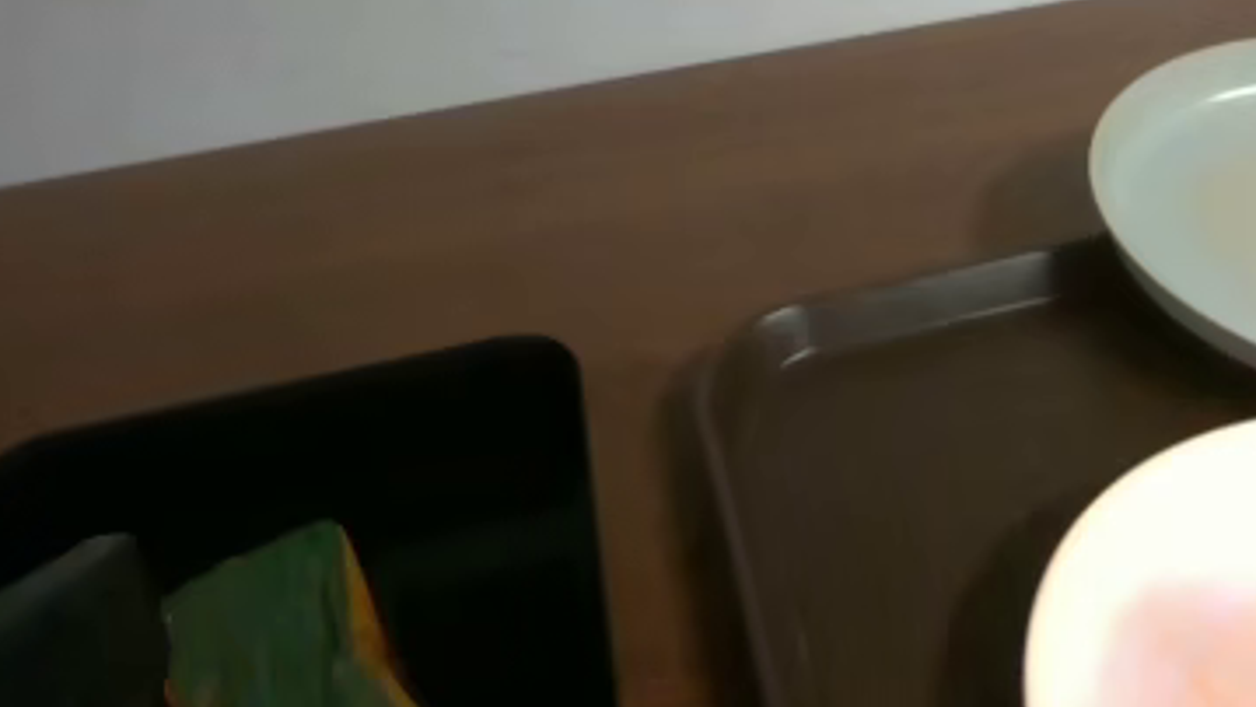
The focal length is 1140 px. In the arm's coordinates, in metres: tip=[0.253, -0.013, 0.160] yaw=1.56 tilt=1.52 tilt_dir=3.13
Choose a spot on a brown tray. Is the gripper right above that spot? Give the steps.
Brown tray: at (928, 411)
Going straight down, the gripper lands: below the image
Offset right in the image ≈ 0.044 m
Offset up in the image ≈ 0.212 m
Image right, in the arm's axes = (cos(yaw), sin(yaw)) = (cos(1.56), sin(1.56)) = (0.011, 1.000)
Image up, in the arm's axes = (-sin(yaw), cos(yaw)) = (-1.000, 0.011)
Move = offset right × image right + offset up × image up = 0.044 × (0.011, 1.000) + 0.212 × (-1.000, 0.011) = (-0.212, 0.046) m
Goal = tip + move = (0.253, -0.013) + (-0.212, 0.046) = (0.041, 0.033) m
Length of the move = √((-0.212)² + 0.046²) = 0.217 m
Lined up (within 0.02 m)? 0.217 ≥ 0.02, so no
